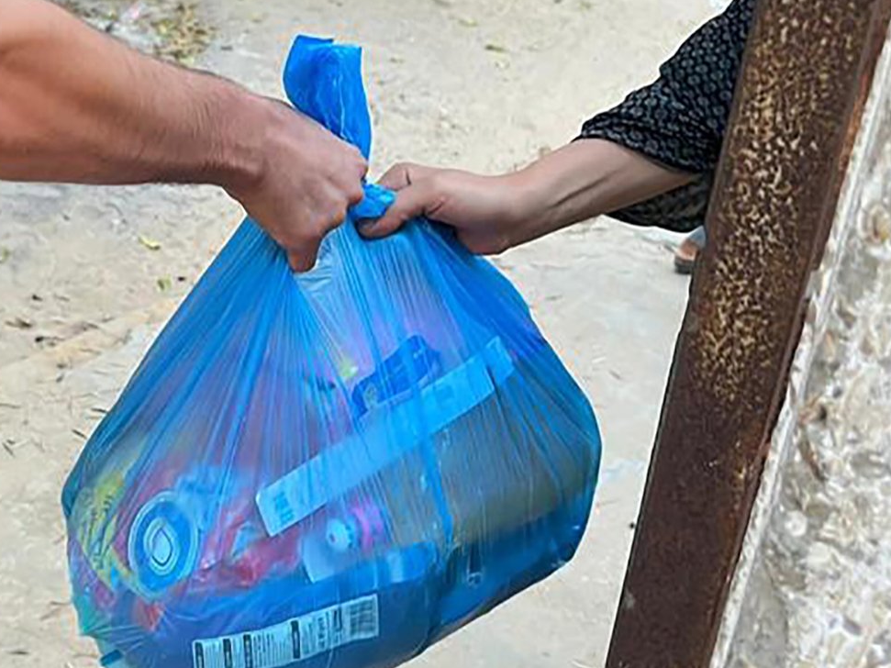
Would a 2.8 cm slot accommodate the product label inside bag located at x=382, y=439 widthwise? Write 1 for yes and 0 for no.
0
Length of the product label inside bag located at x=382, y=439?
21 cm
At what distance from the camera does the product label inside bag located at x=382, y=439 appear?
167 cm
